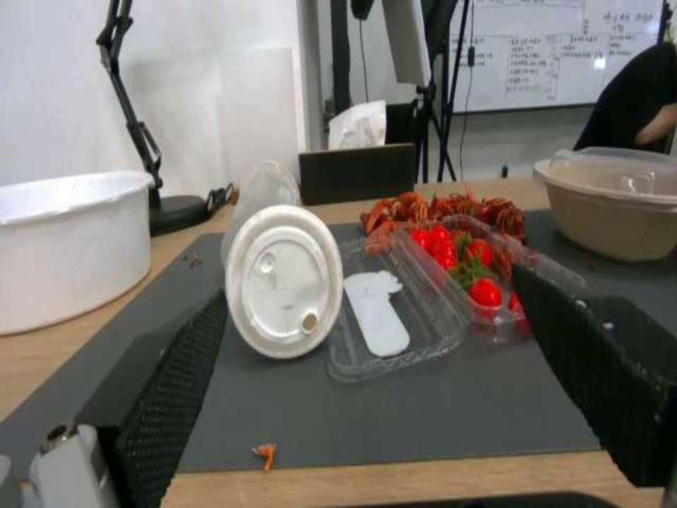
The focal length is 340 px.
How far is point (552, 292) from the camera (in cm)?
9.7
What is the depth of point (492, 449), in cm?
19.6
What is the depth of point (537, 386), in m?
0.234
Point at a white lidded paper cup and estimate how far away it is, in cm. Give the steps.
Location: (285, 279)
Edge pixels: (225, 284), (343, 278)
Apparent span = sqrt((343 - 225)^2 + (284 - 278)^2) = 118 px
Physical span: about 9.0 cm
Depth = focal length * physical span / apparent span = 340 * 9.0 / 118 = 25.9 cm
